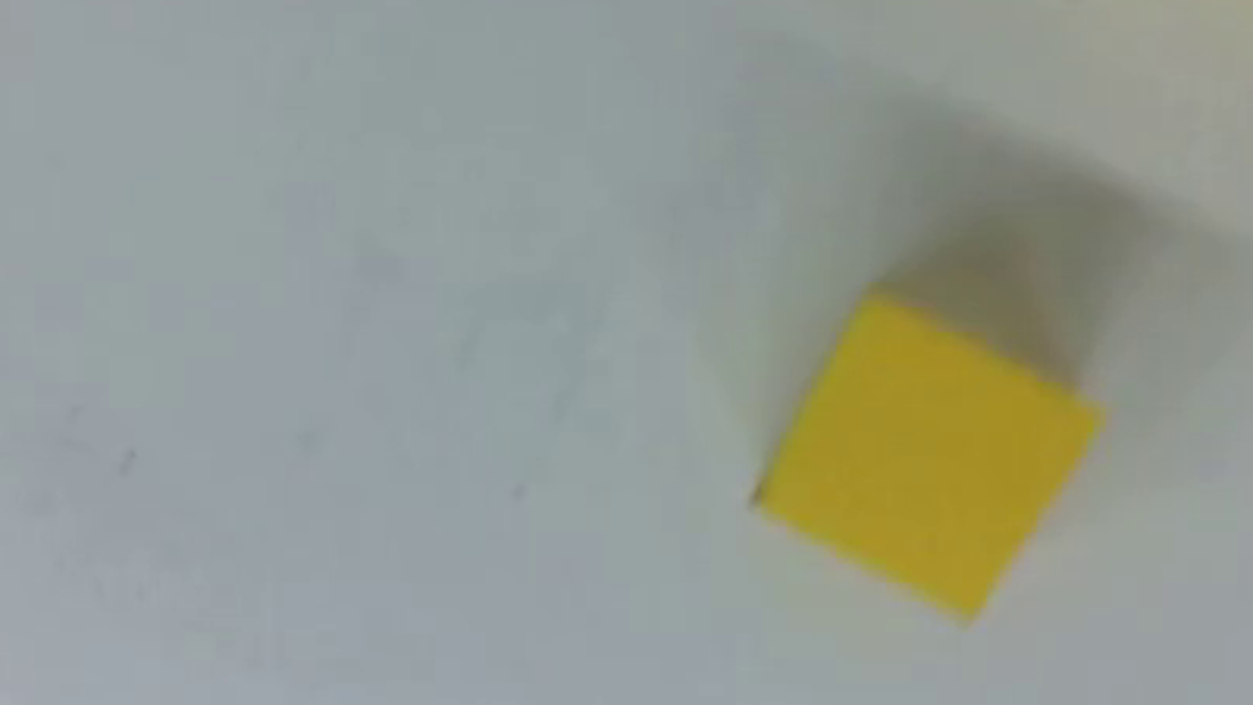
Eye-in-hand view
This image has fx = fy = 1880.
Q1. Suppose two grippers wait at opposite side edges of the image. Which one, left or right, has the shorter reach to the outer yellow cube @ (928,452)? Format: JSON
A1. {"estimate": "right"}

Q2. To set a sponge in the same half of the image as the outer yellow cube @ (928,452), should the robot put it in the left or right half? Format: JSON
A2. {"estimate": "right"}

